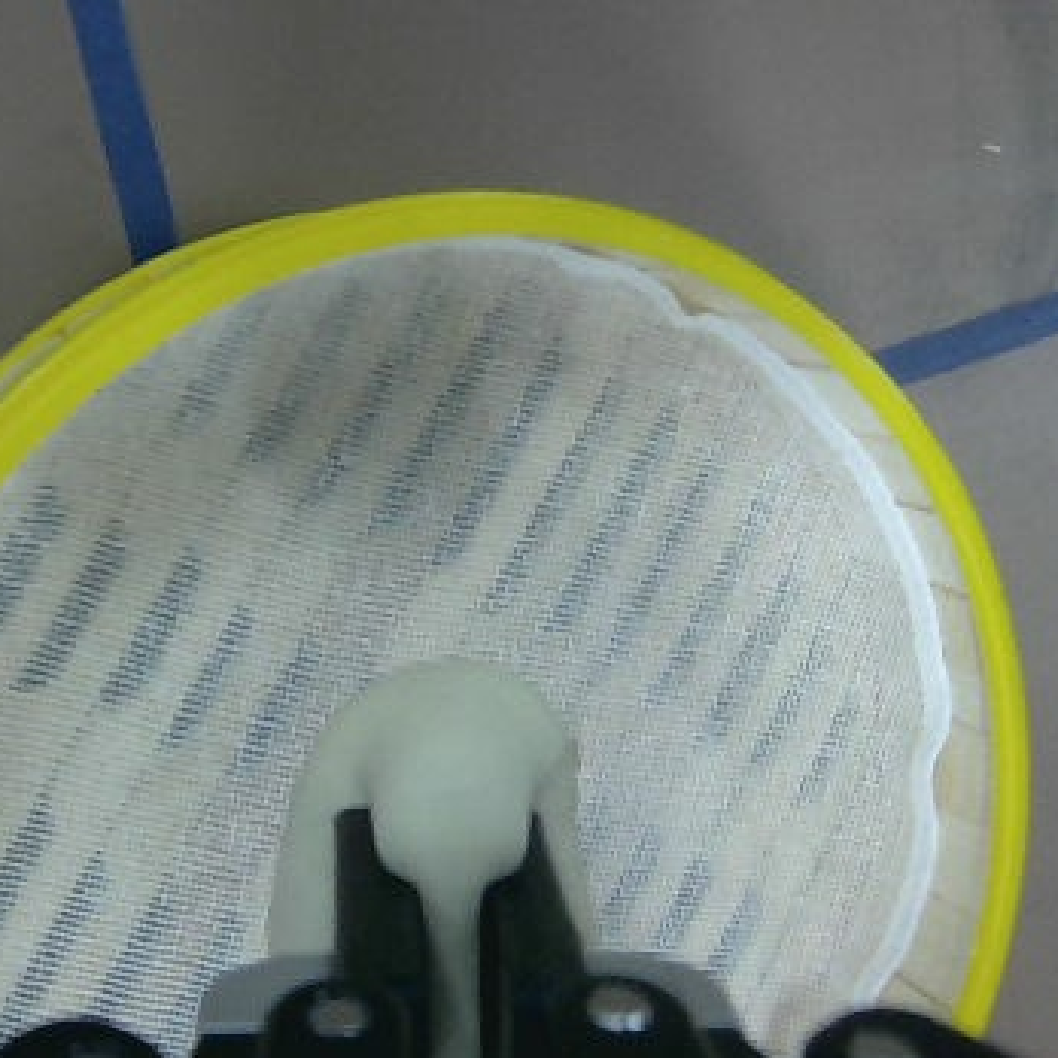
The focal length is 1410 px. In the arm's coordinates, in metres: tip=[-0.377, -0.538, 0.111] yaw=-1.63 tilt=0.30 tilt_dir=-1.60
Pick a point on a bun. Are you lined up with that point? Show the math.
Bun: at (457, 761)
Spot straight below the gripper: (263, 695)
Error right in the image ≈ 0.002 m
Error up in the image ≈ 0.017 m (as if seen from straight overhead; perspective puts the point's pixel below the landing spot)
Image right, in the arm's axes = (cos(yaw), sin(yaw)) = (cos(-1.63), sin(-1.63)) = (-0.059, -0.998)
Image up, in the arm's axes = (-sin(yaw), cos(yaw)) = (0.998, -0.059)
Move = error right × image right + error up × image up = 0.002 × (-0.059, -0.998) + 0.017 × (0.998, -0.059) = (0.017, -0.003) m
Goal = tip + move = (-0.377, -0.538) + (0.017, -0.003) = (-0.360, -0.541) m
Length of the move = √(0.017² + (-0.003)²) = 0.017 m
Lined up (within 0.02 m)? 0.017 < 0.02, so yes
